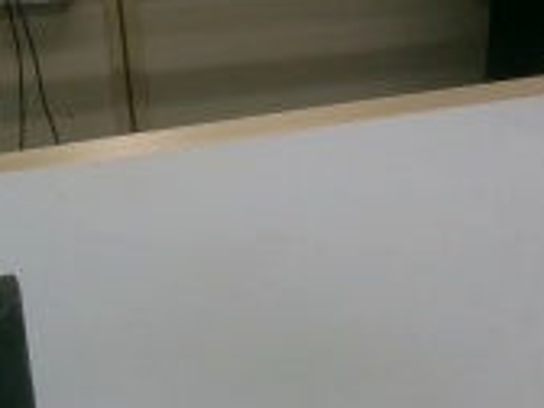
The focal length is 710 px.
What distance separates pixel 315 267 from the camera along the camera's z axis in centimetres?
31.1

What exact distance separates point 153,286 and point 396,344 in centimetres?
10.6

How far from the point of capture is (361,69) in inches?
71.15

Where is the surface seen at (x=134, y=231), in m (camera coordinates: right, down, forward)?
(-0.066, 0.014, 0.344)

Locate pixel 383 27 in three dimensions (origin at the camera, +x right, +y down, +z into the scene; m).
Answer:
(0.282, -0.439, 1.786)

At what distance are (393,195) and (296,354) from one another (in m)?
0.147

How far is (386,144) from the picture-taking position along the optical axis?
0.446 metres

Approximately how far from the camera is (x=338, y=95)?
1.806 meters

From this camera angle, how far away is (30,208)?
366 millimetres

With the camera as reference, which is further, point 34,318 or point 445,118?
point 445,118

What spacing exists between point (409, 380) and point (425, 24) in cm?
171.9

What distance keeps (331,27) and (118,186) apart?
55.47 inches

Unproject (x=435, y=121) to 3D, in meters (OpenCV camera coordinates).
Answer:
(0.112, -0.056, 0.483)

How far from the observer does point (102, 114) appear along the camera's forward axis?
5.019 ft

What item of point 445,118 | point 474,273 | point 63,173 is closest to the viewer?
point 474,273

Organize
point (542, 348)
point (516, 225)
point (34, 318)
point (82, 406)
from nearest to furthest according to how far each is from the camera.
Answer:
point (82, 406) → point (542, 348) → point (34, 318) → point (516, 225)

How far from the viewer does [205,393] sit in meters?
0.236

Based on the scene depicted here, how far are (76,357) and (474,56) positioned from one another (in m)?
1.878

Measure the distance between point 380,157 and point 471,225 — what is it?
96mm

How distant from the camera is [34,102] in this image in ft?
4.732

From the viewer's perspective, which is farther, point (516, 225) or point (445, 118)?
point (445, 118)

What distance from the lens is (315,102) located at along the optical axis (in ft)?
5.843

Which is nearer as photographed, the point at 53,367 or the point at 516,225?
the point at 53,367
